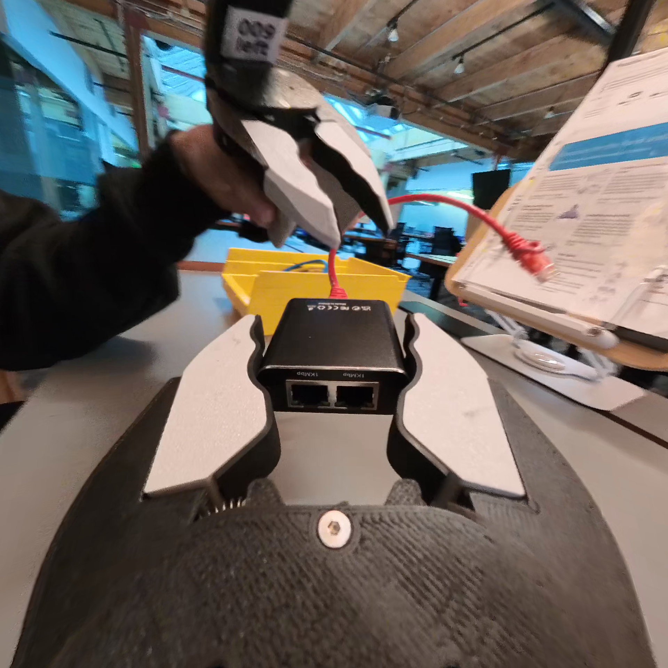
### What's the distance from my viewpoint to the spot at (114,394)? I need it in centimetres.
26 centimetres.

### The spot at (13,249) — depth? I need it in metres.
0.26 metres.

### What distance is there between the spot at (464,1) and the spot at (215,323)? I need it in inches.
200 inches.

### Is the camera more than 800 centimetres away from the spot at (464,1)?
No.

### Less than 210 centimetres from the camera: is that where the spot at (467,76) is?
No.

